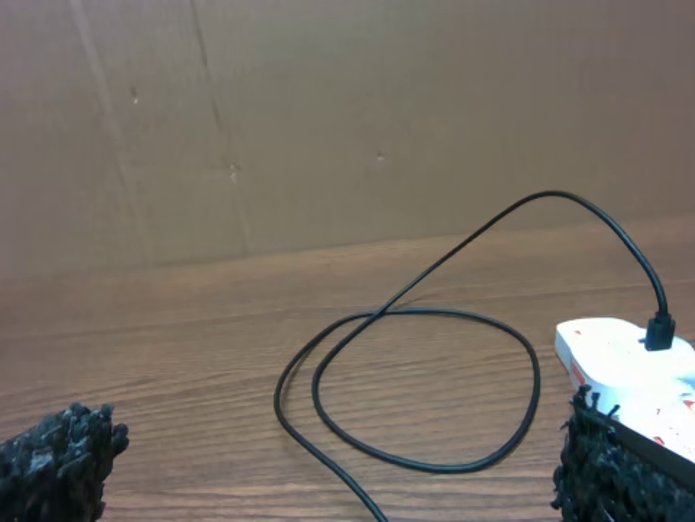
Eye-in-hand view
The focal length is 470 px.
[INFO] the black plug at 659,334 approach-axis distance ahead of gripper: 16.7 cm
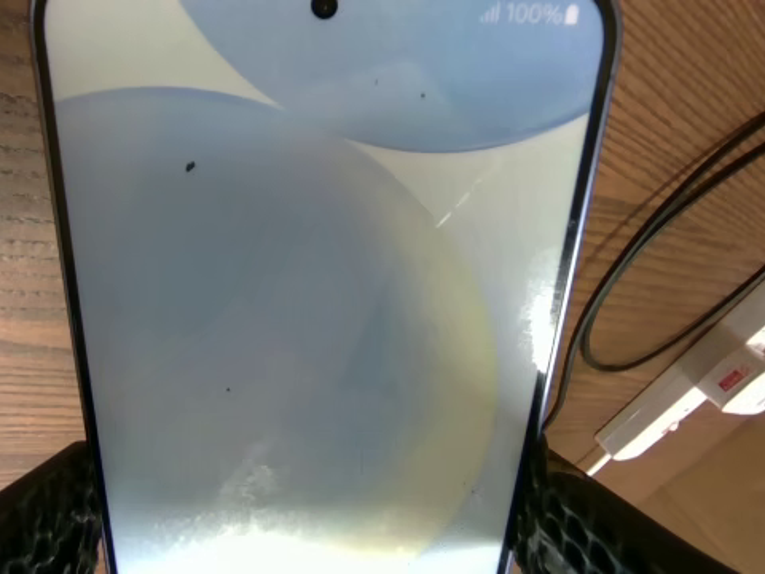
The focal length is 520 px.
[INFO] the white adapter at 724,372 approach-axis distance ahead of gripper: 25.6 cm
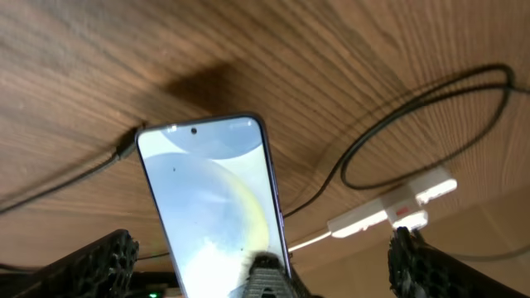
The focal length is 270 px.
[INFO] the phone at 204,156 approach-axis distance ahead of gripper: 5.9 cm
